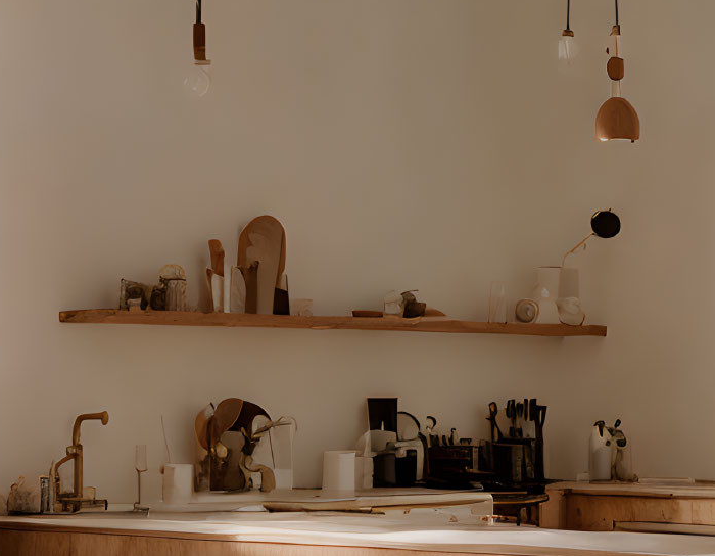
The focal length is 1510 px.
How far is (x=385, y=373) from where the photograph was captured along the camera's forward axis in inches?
266

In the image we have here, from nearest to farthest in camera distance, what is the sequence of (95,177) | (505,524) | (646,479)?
1. (505,524)
2. (95,177)
3. (646,479)

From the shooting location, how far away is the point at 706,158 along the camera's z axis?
6.76 metres

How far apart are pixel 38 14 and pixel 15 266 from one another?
907mm

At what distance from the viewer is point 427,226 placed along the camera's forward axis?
23.3 ft

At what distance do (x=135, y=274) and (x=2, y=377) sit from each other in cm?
72

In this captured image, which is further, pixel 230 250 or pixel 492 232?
pixel 492 232

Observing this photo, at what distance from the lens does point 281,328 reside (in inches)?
245

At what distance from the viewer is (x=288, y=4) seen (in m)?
6.52

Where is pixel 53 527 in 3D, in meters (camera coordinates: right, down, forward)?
(-0.88, 0.73, 4.56)

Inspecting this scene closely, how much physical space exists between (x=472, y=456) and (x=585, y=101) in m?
1.80

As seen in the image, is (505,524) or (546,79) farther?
(546,79)

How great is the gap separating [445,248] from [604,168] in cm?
85

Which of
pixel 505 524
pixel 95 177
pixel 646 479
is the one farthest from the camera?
pixel 646 479

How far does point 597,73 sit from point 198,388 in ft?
8.29

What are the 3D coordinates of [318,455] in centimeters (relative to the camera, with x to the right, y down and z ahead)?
(-16, 74, 646)

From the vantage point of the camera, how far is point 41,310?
543 cm

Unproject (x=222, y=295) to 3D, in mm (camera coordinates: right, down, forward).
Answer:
(-525, 68, 5991)

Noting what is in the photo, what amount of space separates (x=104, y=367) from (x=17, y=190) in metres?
0.74

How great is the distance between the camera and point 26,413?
5366mm

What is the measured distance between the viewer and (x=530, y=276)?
7327 mm

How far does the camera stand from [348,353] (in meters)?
6.62

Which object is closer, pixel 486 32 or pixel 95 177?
pixel 95 177
